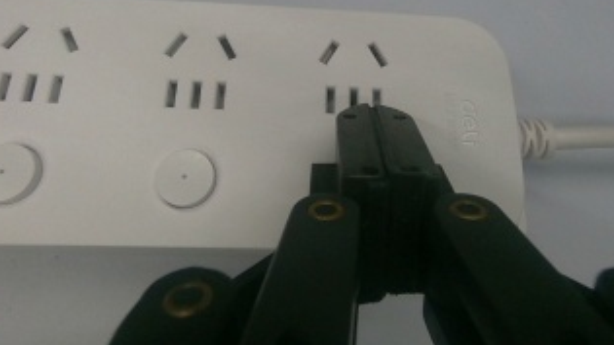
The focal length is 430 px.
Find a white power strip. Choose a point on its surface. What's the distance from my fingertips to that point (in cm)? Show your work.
Where the fingertips would meet: pixel (356, 139), depth ≈ 11.2 cm
White power strip: pixel (123, 119), depth ≈ 10.8 cm
Ahead = object depth − fingertip depth = 10.8 − 11.2 = -0.4 cm
Right of the fingertips ≈ -6.0 cm
Down from the fingertips ≈ -0.5 cm
Straight-line distance = √(ahead² + right² + down²) = √((-0.4)² + (-6.0)² + (-0.5)²) = 6.0 cm
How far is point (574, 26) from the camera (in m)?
0.17
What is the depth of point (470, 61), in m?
0.12
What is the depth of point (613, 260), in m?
0.14
